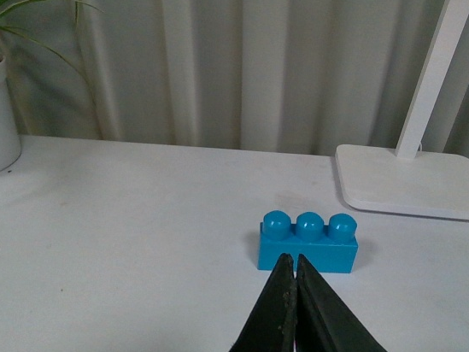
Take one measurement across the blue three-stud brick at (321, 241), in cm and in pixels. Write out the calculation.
Actual size ≈ 9.7 cm
Endpoints: (260, 239), (357, 243)
Size in pixels = √((357 - 260)² + (243 - 239)²) = 97 px
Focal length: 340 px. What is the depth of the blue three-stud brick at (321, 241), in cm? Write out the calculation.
Depth = focal length · actual size / size in pixels = 340 · 9.7 / 97 = 34.0 cm
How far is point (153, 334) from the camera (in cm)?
29.4
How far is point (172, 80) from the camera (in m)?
0.585
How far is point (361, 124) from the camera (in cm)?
60.7
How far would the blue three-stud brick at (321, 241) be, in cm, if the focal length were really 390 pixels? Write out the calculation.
Depth = focal length · actual size / size in pixels = 390 · 9.7 / 97 = 39.0 cm
